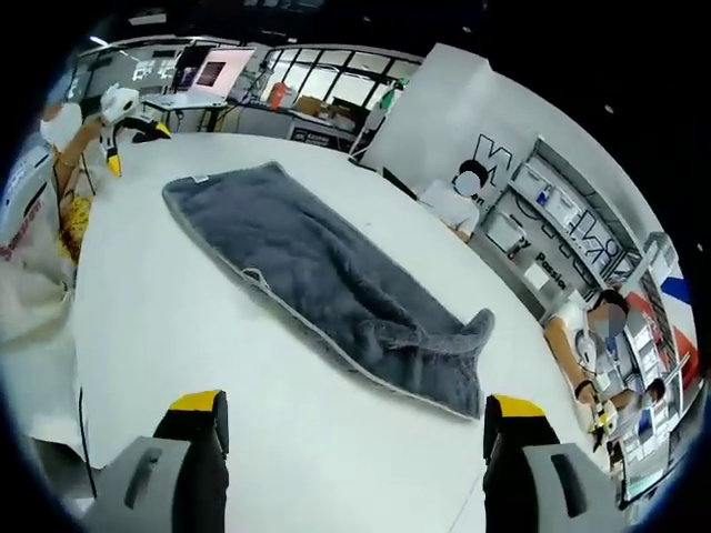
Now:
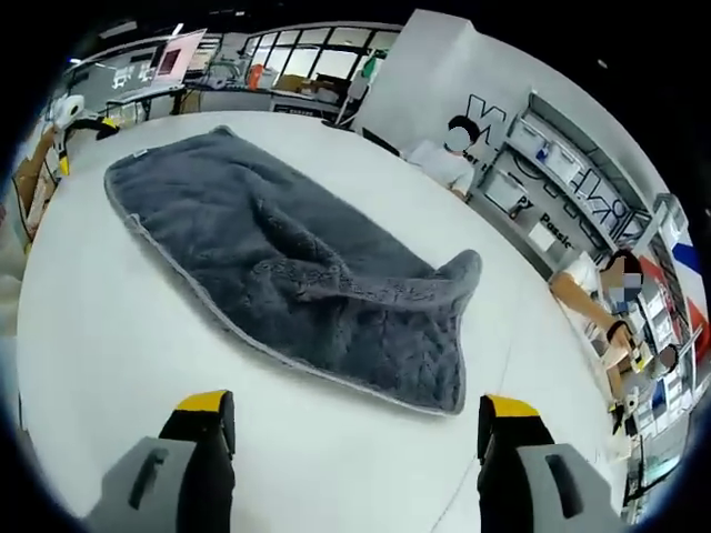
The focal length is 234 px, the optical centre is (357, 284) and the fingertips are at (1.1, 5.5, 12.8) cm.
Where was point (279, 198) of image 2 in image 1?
[356, 260]
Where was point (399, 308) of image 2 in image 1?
[445, 353]
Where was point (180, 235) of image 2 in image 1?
[286, 287]
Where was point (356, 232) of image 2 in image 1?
[411, 294]
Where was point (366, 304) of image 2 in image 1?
[427, 351]
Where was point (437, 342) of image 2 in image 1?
[465, 375]
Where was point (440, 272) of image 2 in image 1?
[468, 328]
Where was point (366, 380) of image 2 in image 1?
[432, 398]
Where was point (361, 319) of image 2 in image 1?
[424, 360]
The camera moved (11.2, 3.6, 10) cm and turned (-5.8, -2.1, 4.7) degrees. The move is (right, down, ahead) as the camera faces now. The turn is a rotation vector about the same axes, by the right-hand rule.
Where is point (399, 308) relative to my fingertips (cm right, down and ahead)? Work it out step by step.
Match in image 1: (445, 353)
Lens distortion: too large to triangulate
Depth by eye ≈ 24.6 cm
Right of the camera = (x - centre x) · depth / focal length = (399 - 357) · 24.6 / 234 = 4.4 cm
Down from the camera = (y - centre y) · depth / focal length = (308 - 284) · 24.6 / 234 = 2.5 cm
Offset = (right, down, depth) - fingertips = (4.4, 2.5, 24.6) - (1.1, 5.5, 12.8) = (3.3, -3.0, 11.8) cm
Between the fingers? no
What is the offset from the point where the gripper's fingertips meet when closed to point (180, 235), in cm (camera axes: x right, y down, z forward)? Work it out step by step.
Match in image 1: (286, 287)
Lens distortion: too large to triangulate
Depth by eye ≈ 19.5 cm
Right of the camera ≈ -19.0 cm
Down from the camera ≈ -5.3 cm
Offset = (right, down, depth) - fingertips = (-19.0, -5.3, 19.5) - (1.1, 5.5, 12.8) = (-20.1, -10.8, 6.7) cm
Between the fingers? no
